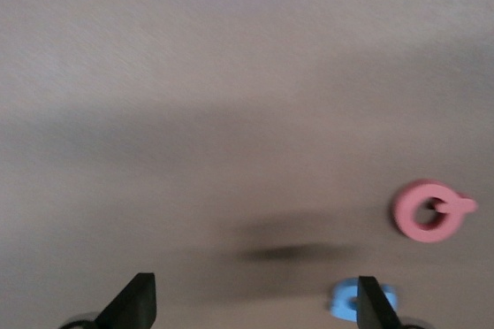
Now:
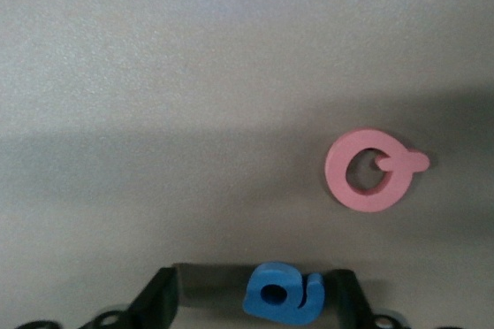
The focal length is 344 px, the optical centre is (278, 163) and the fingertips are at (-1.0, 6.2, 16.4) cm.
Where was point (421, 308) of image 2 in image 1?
[454, 308]
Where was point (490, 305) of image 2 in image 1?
out of view
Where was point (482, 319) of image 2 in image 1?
out of view
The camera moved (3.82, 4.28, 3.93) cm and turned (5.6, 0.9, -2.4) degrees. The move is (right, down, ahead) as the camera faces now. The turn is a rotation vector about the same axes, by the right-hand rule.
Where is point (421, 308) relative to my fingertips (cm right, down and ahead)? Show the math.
Same point in image 1: (454, 308)
Lens distortion: small
With the camera's turn undone = (454, 308) rotated by (-5.6, -0.9, 2.4) degrees = (448, 356)
Disparity in y = 356 - 308 = 48 px
Pixels from centre = 356 - 163 = 193 px
Depth = (focal length · move down - pixels from centre · move ahead) / disparity = (344 · 4.28 - 193 · 3.93) / 48 = (1472.32 - 758.49) / 48 = 713.83 / 48 = 14.9 cm
Right of the camera = (x - centre x) · depth / focal length = (421 - 278) · 14.9 / 344 = 6.2 cm
Down from the camera = (y - centre y) · depth / focal length = (308 - 163) · 14.9 / 344 = 6.3 cm
From the fingertips = (right, down, depth) - fingertips = (6.2, 6.3, 14.9) - (-1.0, 6.2, 16.4) = (7.2, 0.1, -1.5) cm
Between the fingers? no
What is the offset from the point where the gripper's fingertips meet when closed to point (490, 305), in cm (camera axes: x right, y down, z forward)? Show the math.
Same point in image 1: out of view, so can't triangulate
Estimated depth ≈ 14.7 cm
Right of the camera ≈ 9.2 cm
Down from the camera ≈ 6.2 cm
From the fingertips = (right, down, depth) - fingertips = (9.2, 6.2, 14.7) - (-1.0, 6.2, 16.4) = (10.2, 0.0, -1.7) cm
Between the fingers? no
